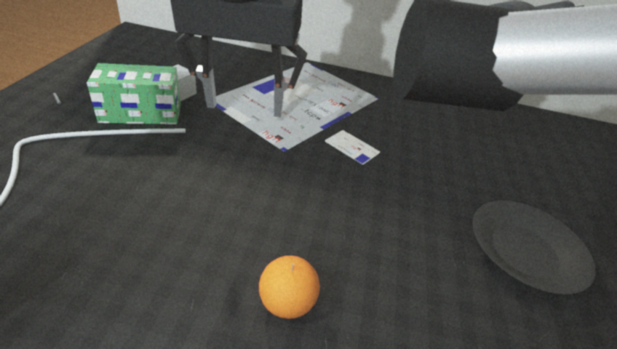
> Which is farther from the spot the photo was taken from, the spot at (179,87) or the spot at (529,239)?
the spot at (179,87)
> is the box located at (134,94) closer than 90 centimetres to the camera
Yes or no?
yes
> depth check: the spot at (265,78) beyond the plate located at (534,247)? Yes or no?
yes
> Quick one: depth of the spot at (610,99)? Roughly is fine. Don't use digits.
eighty-five centimetres
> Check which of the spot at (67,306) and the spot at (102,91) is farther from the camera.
the spot at (102,91)
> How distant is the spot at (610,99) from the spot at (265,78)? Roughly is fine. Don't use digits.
seventy-seven centimetres
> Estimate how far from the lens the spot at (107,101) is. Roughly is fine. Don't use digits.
sixty-two centimetres
